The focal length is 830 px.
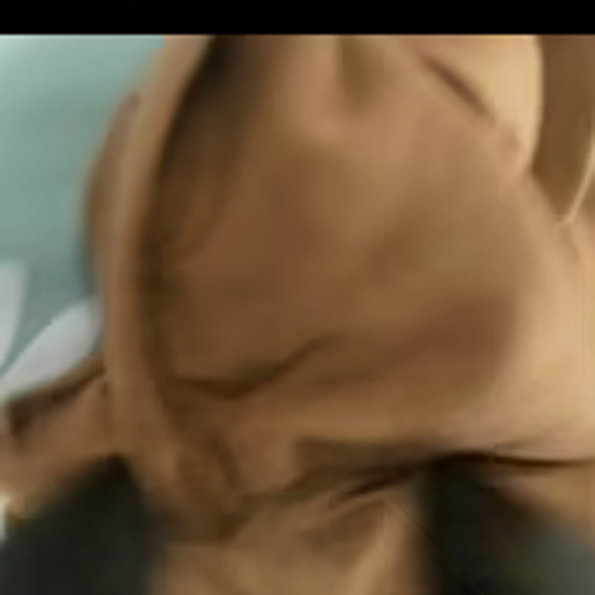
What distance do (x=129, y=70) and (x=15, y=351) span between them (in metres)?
0.066

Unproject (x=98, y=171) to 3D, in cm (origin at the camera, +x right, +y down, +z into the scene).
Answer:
(-4.3, -2.7, 18.2)

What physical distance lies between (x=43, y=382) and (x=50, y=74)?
0.217ft

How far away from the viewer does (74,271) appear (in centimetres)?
18.5

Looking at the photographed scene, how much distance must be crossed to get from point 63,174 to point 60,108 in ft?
0.044

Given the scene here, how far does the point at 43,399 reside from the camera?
183 mm

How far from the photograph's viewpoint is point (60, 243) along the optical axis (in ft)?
0.594

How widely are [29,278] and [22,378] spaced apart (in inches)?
0.88

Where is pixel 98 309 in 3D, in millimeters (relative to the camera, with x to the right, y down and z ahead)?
(-46, 3, 191)

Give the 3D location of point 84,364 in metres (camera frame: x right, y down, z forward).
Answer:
(-0.048, 0.015, 0.189)

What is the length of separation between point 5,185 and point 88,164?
0.019 meters

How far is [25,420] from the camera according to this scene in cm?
18.0

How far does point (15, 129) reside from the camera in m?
0.169

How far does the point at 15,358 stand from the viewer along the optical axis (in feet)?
0.588

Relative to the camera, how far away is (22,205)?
0.173m

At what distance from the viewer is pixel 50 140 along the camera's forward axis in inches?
6.87

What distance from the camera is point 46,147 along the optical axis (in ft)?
0.572
